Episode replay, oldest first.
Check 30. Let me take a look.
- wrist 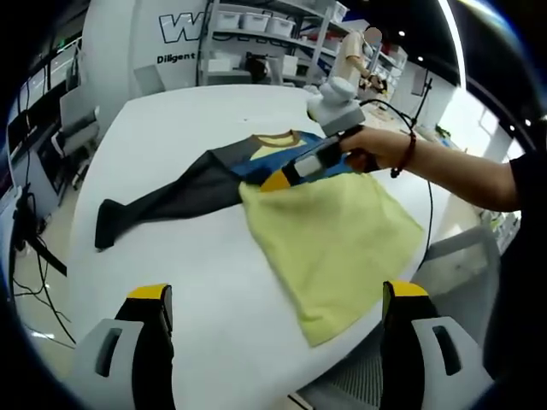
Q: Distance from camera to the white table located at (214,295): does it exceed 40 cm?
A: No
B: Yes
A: A
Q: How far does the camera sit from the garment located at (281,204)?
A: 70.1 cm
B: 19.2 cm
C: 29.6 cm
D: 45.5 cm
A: C
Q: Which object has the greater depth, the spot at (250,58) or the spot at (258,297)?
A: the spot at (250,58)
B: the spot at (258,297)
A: A
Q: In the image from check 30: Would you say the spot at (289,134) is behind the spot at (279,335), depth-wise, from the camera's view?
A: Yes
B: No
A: A
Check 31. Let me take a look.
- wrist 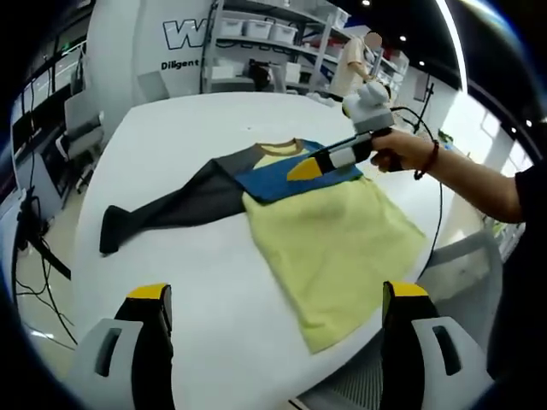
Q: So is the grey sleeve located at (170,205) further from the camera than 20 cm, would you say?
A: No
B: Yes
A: B
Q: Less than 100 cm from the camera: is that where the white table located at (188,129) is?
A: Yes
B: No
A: A
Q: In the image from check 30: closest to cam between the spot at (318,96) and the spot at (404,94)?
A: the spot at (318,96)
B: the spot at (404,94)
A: A
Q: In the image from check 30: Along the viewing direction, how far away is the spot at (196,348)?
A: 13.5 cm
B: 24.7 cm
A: A
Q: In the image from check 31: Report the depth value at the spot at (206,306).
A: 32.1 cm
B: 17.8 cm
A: B
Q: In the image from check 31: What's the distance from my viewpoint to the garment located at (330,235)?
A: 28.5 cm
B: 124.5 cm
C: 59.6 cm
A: A
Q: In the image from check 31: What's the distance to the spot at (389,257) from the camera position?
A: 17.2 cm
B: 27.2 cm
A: B
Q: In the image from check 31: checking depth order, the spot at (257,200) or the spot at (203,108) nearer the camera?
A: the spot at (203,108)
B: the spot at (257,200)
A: B
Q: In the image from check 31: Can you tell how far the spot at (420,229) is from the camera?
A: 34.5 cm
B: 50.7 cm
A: A
